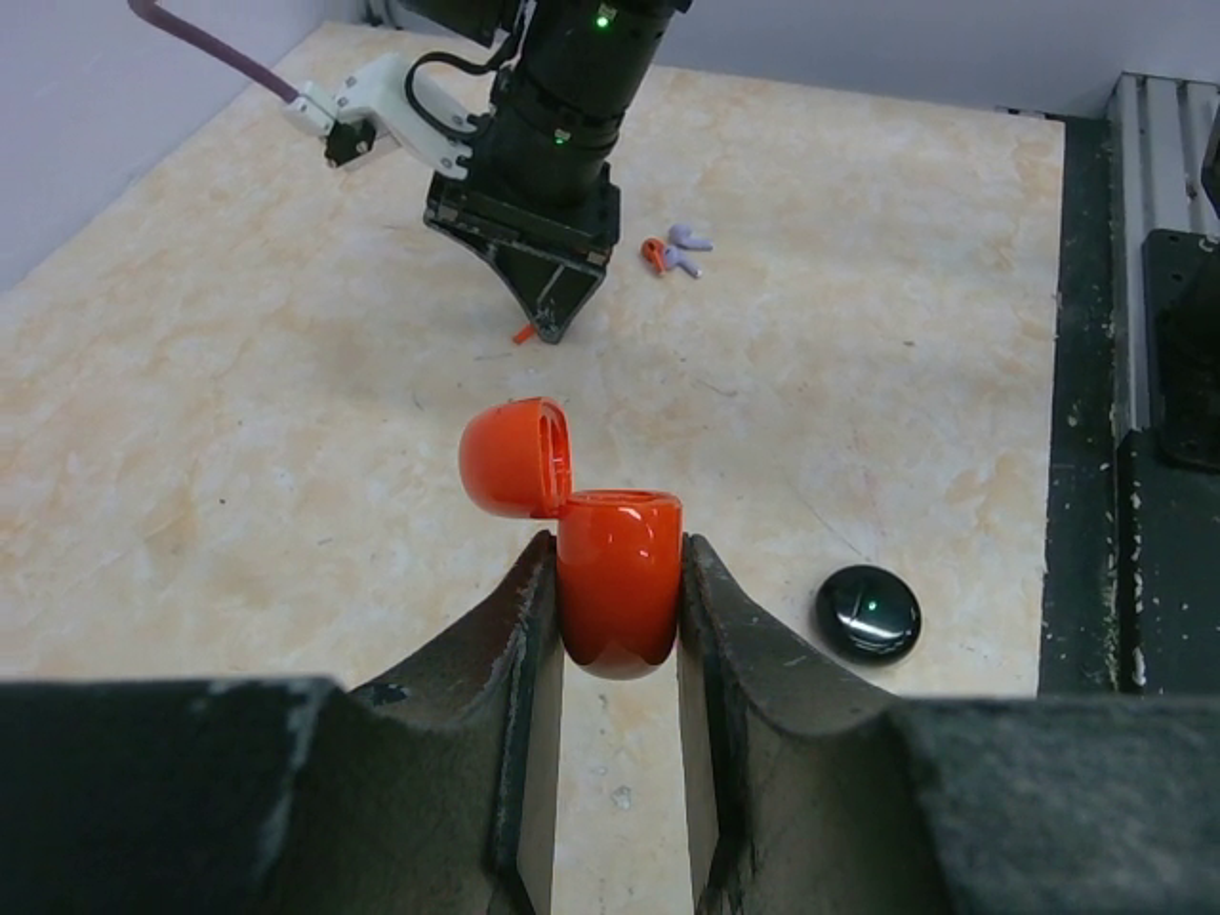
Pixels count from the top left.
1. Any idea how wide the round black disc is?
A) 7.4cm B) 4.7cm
B)
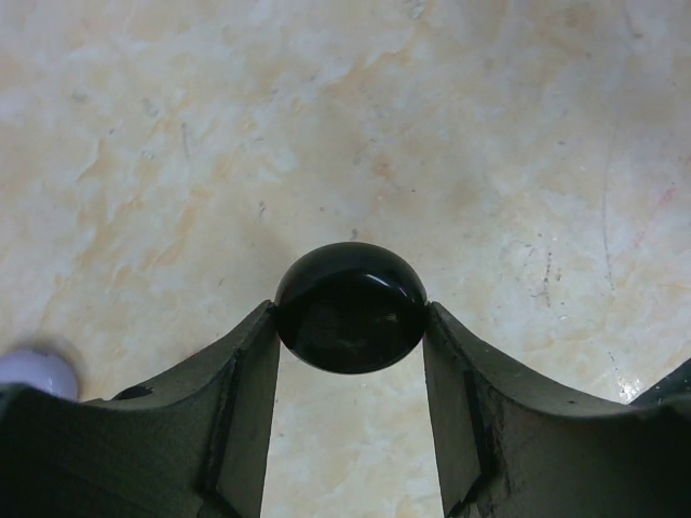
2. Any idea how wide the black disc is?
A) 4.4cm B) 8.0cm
A)
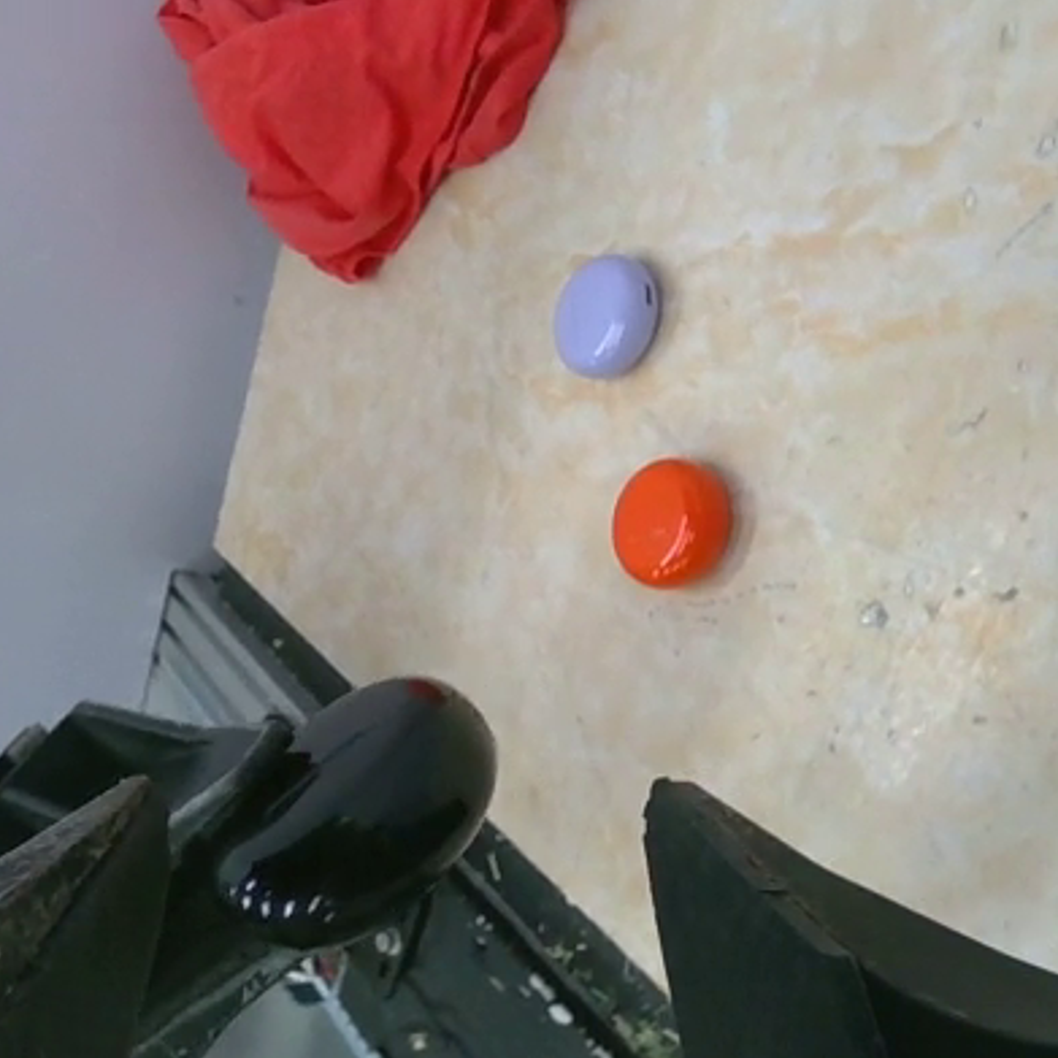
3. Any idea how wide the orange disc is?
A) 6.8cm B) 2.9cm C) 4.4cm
C)
